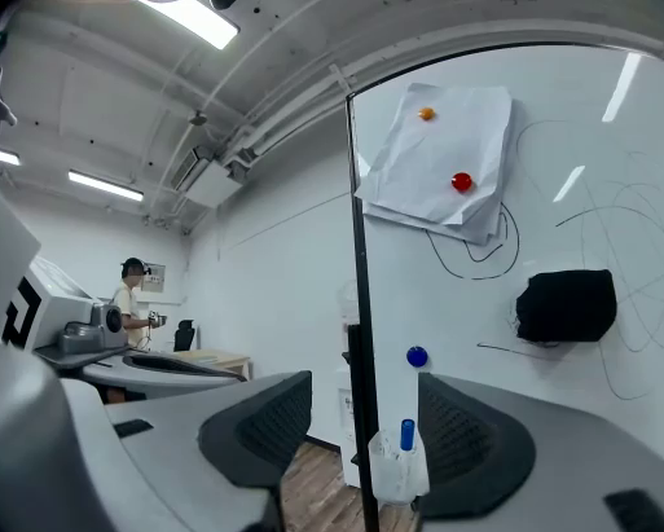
Given 5 ft, is point 281,250 nearer the camera than that?

no

Quick one: point 330,176 nearer the lens than the blue marker located at 408,435?

no

Range to point 199,190? (Unit: feet) Round it. Reply in plain English.

Somewhere near 9 ft.

Determine whether point 185,255 is positioned farther from the camera than point 407,119.

yes

Compare point 498,236 with point 315,145: which one is closer to the camera? Reply in plain English.

Closer: point 498,236

If you measured straight from point 330,176 to the blue marker located at 408,435 with a ruler, what would you get? (Unit: feet) Round it. Reply in plain English.

The distance is about 6 ft.

